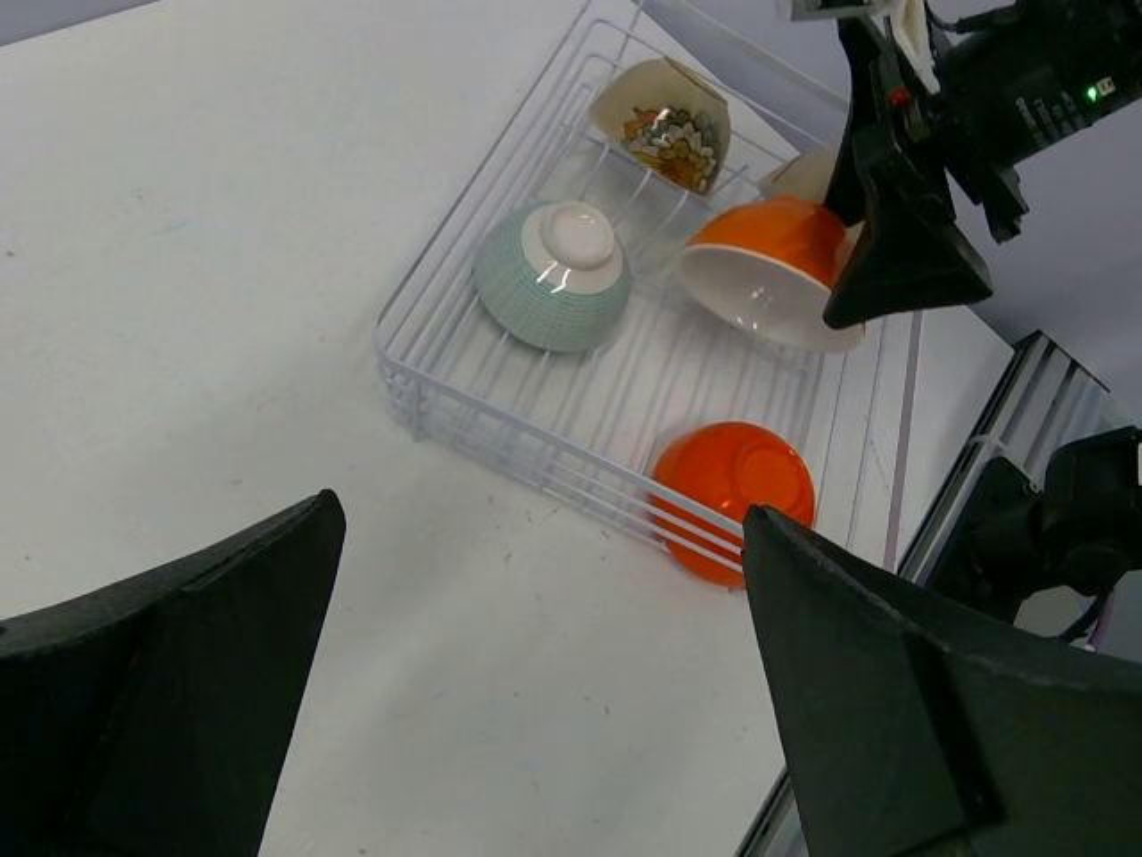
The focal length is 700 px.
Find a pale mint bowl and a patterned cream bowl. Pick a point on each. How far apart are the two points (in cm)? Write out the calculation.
Pale mint bowl: at (555, 272), depth ≈ 44.1 cm
Patterned cream bowl: at (662, 120), depth ≈ 48.7 cm
Offset in the image plane ≈ 13.9 cm
Depth offset = 48.7 - 44.1 = 4.6 cm
Distance = √(offset in the image plane² + depth offset²) = √(13.9² + 4.6²) = 14.6 cm
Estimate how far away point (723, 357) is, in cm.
55.2
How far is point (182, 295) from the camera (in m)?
0.43
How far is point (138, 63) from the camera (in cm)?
48.7
